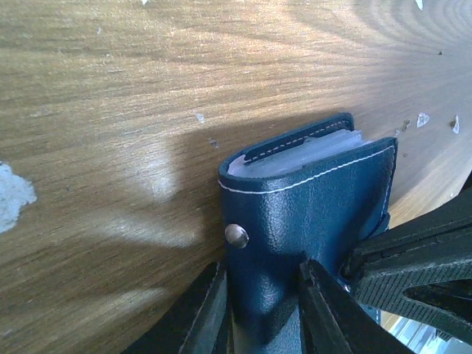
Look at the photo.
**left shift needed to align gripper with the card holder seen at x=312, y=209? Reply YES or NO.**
NO.

